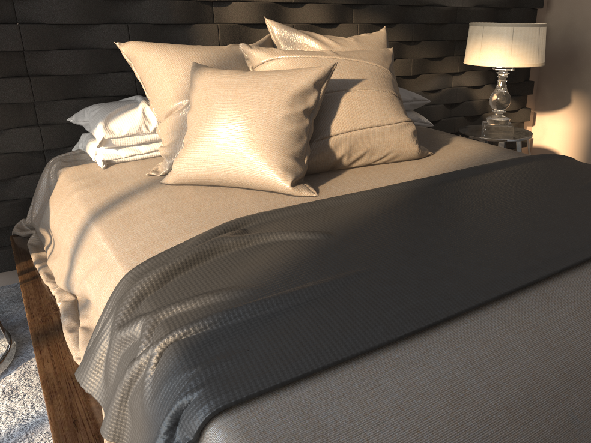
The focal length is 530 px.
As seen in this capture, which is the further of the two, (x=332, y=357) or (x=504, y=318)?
(x=504, y=318)

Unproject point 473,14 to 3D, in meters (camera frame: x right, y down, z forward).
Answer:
(1.14, -1.32, 3.25)

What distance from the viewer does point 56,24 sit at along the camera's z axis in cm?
224

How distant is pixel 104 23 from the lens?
232cm

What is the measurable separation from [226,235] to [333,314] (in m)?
0.39

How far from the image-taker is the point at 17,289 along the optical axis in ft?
8.15

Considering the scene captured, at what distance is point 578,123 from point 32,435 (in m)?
3.68

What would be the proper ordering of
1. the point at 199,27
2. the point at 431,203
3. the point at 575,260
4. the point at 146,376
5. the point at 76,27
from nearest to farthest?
the point at 146,376
the point at 575,260
the point at 431,203
the point at 76,27
the point at 199,27

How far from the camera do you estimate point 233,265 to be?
118 cm

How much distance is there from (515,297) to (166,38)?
2.01 metres

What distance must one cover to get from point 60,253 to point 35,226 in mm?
461

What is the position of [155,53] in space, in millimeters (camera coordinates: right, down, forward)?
(-497, -602, 1955)

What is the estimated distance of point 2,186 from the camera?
2344mm

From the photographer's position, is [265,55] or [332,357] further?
[265,55]

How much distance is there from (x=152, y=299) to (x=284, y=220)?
396mm

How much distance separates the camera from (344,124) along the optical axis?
1.79 meters

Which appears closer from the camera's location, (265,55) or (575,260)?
(575,260)

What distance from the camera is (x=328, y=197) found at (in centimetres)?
160

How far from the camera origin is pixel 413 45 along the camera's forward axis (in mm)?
3131

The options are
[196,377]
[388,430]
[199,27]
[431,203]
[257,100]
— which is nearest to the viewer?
[388,430]

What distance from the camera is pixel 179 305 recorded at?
107 centimetres

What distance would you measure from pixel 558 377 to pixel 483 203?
0.65 metres

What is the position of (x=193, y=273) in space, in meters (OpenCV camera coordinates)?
(-0.22, 0.11, 1.18)
